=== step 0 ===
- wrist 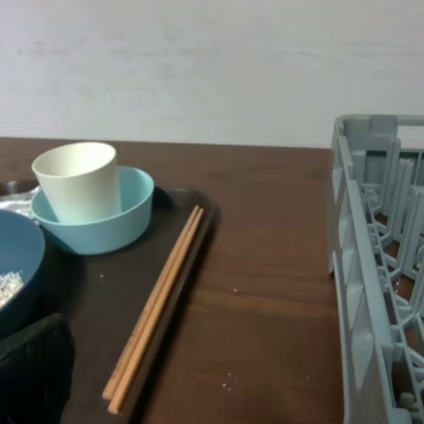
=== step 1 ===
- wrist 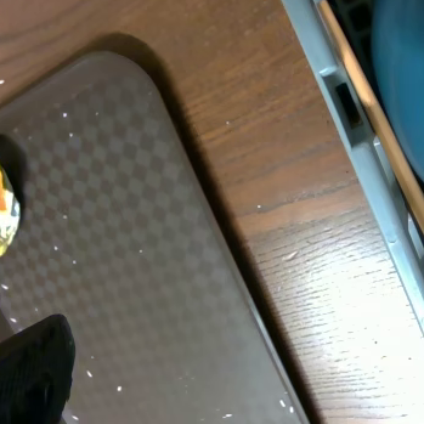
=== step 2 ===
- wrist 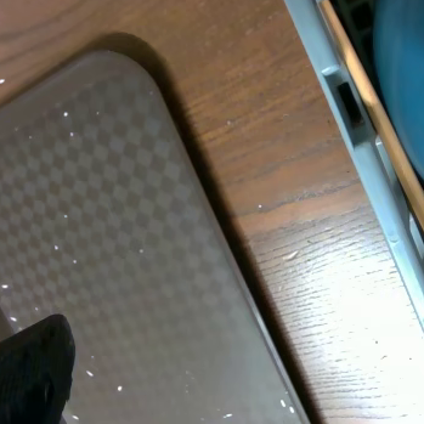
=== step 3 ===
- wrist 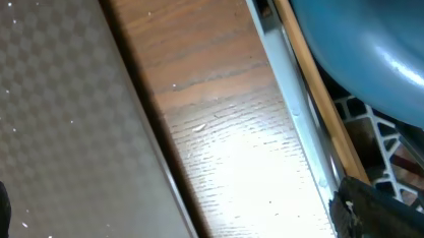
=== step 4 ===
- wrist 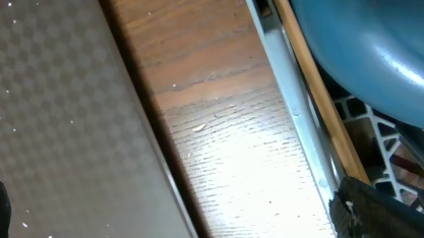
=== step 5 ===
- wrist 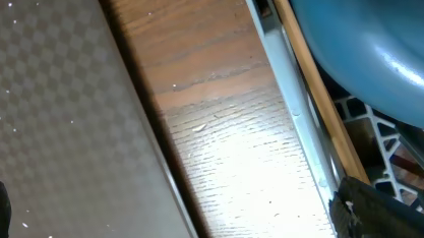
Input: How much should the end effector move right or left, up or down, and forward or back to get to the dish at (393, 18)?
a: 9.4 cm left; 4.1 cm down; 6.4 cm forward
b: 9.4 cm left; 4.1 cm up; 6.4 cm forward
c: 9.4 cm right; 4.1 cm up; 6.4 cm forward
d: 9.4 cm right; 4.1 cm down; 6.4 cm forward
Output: c
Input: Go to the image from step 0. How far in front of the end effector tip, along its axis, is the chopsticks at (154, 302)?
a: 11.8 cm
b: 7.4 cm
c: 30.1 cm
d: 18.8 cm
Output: d
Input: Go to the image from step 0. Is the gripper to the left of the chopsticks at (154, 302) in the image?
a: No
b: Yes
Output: a
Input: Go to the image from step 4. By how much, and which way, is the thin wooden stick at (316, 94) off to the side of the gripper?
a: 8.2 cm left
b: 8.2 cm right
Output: b
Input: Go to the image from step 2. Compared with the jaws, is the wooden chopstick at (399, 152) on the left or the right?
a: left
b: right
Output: b
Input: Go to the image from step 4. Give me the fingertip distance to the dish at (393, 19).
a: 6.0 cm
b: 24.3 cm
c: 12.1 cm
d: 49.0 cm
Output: c
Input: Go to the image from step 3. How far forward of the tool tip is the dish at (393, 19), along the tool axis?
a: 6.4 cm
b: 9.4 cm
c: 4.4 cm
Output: a
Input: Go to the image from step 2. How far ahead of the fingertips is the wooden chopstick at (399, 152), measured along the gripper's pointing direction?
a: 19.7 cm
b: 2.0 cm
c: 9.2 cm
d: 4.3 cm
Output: c
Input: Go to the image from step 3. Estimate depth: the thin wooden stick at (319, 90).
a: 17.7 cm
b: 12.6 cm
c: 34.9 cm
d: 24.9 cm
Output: a
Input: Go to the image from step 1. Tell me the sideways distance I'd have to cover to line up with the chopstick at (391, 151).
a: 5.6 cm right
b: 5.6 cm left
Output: a
